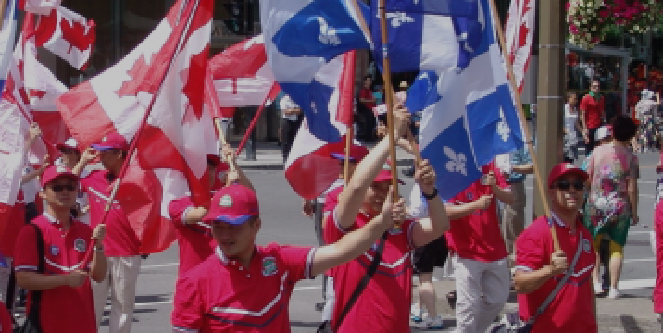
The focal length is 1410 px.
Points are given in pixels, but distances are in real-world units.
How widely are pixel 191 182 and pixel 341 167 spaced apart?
1080mm

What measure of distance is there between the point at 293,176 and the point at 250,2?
19.3m

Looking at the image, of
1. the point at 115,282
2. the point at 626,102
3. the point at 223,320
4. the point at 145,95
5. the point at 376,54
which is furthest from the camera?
the point at 626,102

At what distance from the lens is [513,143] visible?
772cm

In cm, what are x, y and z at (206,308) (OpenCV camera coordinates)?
(-50, 57, 562)

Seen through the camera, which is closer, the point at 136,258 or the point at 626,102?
the point at 136,258

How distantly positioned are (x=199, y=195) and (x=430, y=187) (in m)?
2.03

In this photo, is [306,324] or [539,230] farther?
[306,324]

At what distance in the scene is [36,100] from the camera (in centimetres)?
1088

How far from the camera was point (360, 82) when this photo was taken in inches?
1329

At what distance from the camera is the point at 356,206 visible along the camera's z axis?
19.7ft

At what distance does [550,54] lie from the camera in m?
12.2

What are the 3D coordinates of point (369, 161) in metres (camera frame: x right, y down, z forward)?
(0.16, -0.02, 5.88)

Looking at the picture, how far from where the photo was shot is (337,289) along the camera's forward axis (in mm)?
6982

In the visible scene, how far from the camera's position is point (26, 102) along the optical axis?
9304 mm

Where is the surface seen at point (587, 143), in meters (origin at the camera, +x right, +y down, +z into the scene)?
(5.45, -0.49, 30.25)

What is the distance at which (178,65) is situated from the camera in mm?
7893

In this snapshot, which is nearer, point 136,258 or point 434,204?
point 434,204

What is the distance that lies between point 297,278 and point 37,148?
5.52 m

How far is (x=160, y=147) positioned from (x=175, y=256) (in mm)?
9189

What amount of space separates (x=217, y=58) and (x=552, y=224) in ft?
12.6

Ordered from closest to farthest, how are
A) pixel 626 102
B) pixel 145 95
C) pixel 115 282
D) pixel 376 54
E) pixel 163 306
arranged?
pixel 376 54 < pixel 145 95 < pixel 115 282 < pixel 163 306 < pixel 626 102

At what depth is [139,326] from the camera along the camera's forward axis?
1244cm
